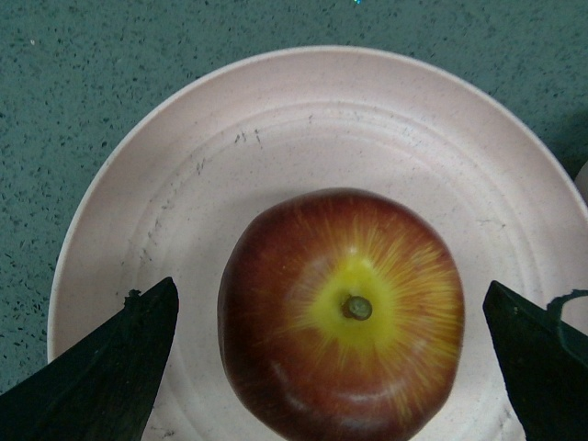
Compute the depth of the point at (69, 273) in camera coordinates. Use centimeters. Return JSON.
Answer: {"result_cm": 13.5}
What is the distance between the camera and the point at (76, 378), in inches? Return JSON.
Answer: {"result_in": 2.5}
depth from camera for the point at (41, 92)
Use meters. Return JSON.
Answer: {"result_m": 0.179}
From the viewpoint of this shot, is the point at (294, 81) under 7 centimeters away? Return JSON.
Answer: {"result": false}
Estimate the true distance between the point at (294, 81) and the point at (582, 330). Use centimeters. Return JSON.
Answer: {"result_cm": 16.5}
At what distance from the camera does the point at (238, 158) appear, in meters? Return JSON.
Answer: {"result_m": 0.167}
